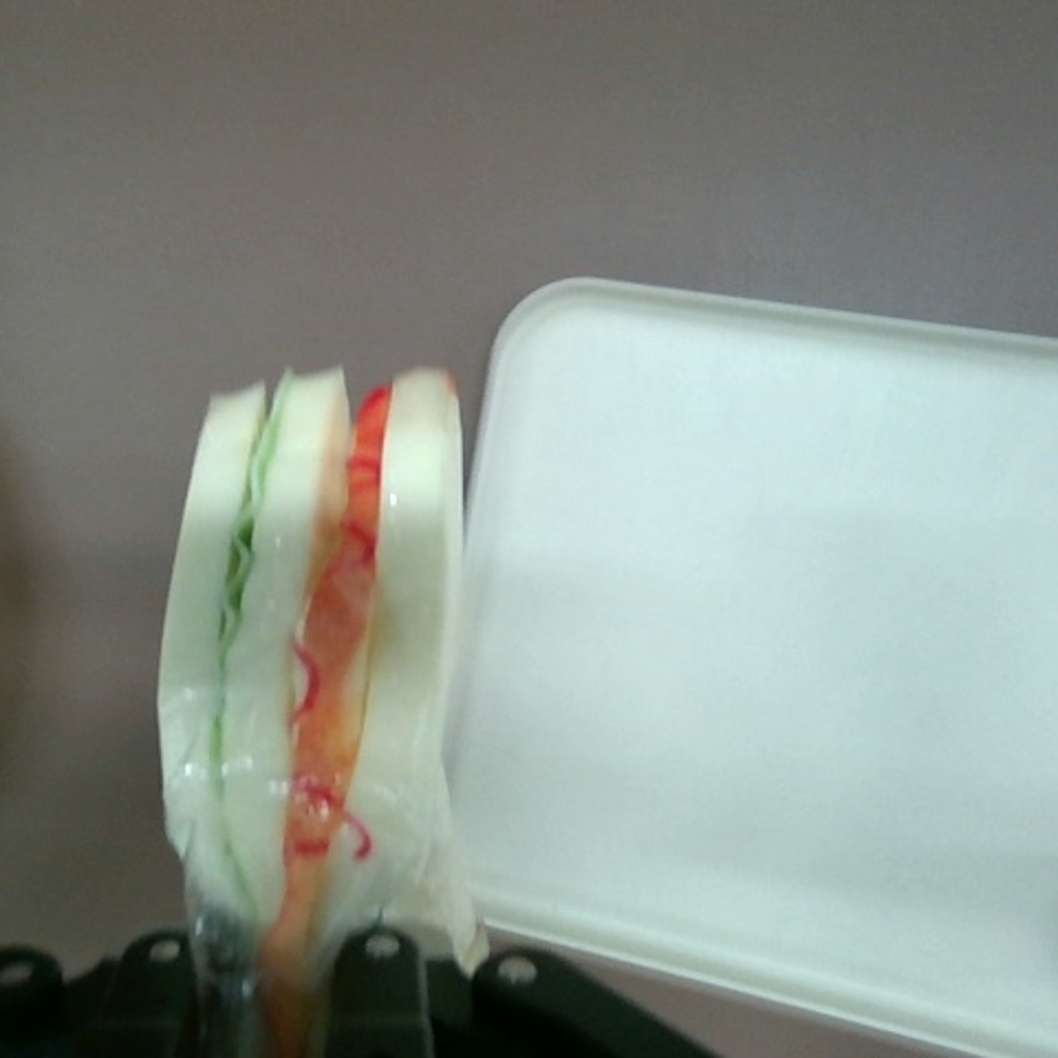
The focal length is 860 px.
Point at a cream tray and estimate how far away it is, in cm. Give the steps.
Pixel: (799, 664)
Opposite edges: (768, 1004), (825, 312)
Apparent size = √((825 - 768)² + (1004 - 312)²) = 694 px
Actual size ≈ 27.5 cm
Distance from the camera = focal length × actual size / apparent size = 860 × 27.5 / 694 = 34.1 cm
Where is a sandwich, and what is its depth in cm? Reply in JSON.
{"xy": [314, 704], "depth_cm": 14.0}
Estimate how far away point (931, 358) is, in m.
0.32
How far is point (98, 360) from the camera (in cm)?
38.2
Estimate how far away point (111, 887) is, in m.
0.40
